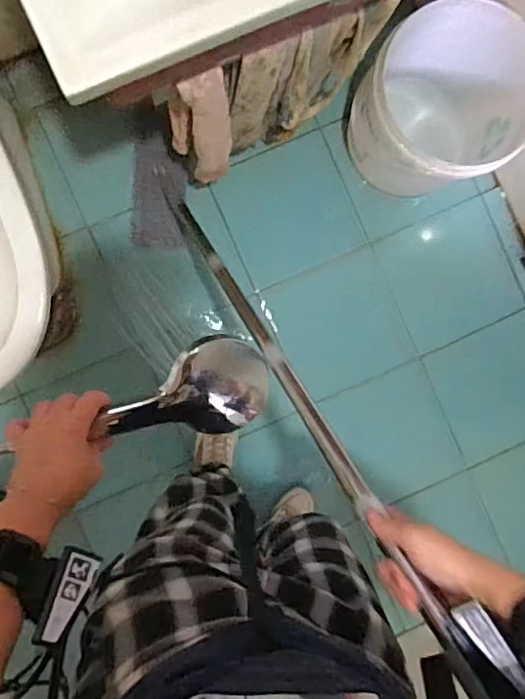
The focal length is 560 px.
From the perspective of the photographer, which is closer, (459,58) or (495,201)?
(459,58)

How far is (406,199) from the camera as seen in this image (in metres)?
1.31

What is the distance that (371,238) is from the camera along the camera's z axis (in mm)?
1321

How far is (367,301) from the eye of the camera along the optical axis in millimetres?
1344

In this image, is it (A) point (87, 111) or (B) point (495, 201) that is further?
(B) point (495, 201)

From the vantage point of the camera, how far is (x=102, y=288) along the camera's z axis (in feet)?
4.16

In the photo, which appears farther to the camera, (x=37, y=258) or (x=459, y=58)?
(x=459, y=58)

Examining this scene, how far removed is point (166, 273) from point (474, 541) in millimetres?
980

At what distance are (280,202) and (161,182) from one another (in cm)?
27.7

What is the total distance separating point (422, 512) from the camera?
139.2 centimetres

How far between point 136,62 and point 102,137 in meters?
0.79

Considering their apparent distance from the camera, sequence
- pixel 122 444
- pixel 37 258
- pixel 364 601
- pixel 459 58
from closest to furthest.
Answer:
pixel 364 601 < pixel 37 258 < pixel 459 58 < pixel 122 444

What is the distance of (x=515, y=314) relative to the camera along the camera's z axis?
4.555ft

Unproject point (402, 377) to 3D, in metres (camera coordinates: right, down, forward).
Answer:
(0.330, 0.064, 1.349)

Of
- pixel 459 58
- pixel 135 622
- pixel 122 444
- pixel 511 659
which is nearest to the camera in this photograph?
pixel 511 659

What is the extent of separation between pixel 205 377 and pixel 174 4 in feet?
1.22

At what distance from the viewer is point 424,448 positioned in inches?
52.59

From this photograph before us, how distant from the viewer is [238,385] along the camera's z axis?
64.5 centimetres

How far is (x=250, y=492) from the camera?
1322mm

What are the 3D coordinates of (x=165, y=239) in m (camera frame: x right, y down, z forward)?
(-0.224, -0.255, 1.269)

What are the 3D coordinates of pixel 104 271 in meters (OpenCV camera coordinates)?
(-0.365, -0.180, 1.261)

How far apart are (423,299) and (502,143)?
384 millimetres

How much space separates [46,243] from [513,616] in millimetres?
1090
